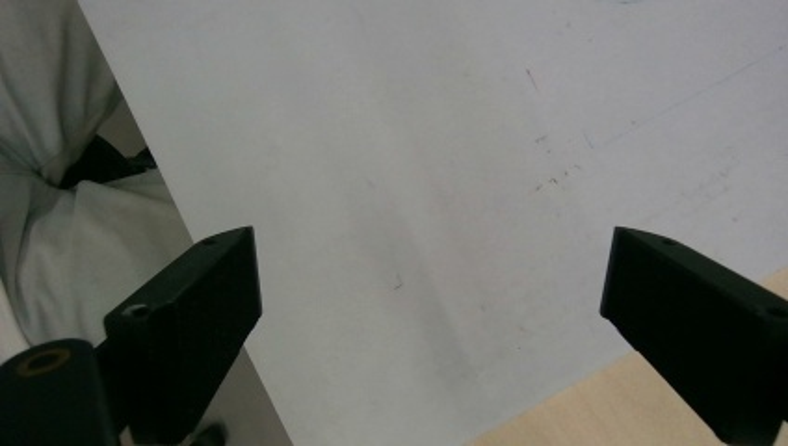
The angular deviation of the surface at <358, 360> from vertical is 90 degrees.
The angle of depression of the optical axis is 86 degrees.
